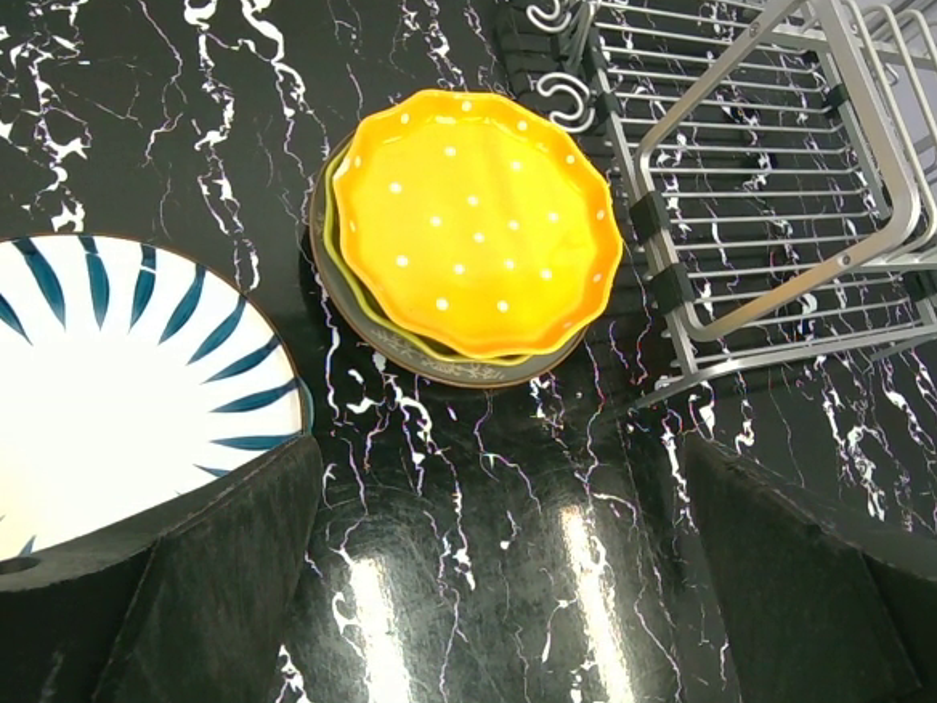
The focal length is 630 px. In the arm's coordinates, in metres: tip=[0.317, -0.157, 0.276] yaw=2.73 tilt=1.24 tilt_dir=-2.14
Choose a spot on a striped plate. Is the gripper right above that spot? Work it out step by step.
Striped plate: at (148, 382)
Where the gripper would land: (337, 537)
Gap right in the picture ~ -0.111 m
Gap up in the picture ~ 0.071 m
Picture right, in the arm's axes = (cos(yaw), sin(yaw)) = (cos(2.73), sin(2.73)) = (-0.916, 0.400)
Picture up, in the arm's axes = (-sin(yaw), cos(yaw)) = (-0.400, -0.916)
Move = gap right * picture right + gap up * picture up = -0.111 * (-0.916, 0.400) + 0.071 * (-0.400, -0.916) = (0.073, -0.109) m
New position = tip + move = (0.317, -0.157) + (0.073, -0.109) = (0.390, -0.266) m
Distance to move = sqrt(0.073**2 + (-0.109)**2) = 0.131 m
Lined up (within 0.02 m)? 0.131 >= 0.02, so no
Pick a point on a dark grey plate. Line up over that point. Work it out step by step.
Dark grey plate: at (458, 374)
Where the gripper would land: (337, 537)
Gap right in the picture ~ 0.060 m
Gap up in the picture ~ 0.102 m
Picture right, in the arm's axes = (cos(yaw), sin(yaw)) = (cos(2.73), sin(2.73)) = (-0.916, 0.400)
Picture up, in the arm's axes = (-sin(yaw), cos(yaw)) = (-0.400, -0.916)
Move = gap right * picture right + gap up * picture up = 0.060 * (-0.916, 0.400) + 0.102 * (-0.400, -0.916) = (-0.096, -0.069) m
New position = tip + move = (0.317, -0.157) + (-0.096, -0.069) = (0.221, -0.226) m
Distance to move = sqrt((-0.096)**2 + (-0.069)**2) = 0.118 m
Already lined up (within 0.02 m)? 0.118 >= 0.02, so no
